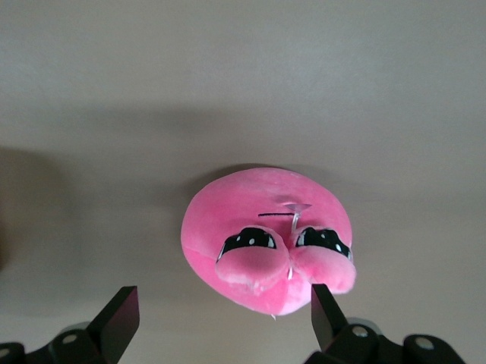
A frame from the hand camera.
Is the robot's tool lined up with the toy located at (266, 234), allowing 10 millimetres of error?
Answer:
no
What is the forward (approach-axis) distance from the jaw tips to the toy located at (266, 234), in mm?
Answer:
70 millimetres
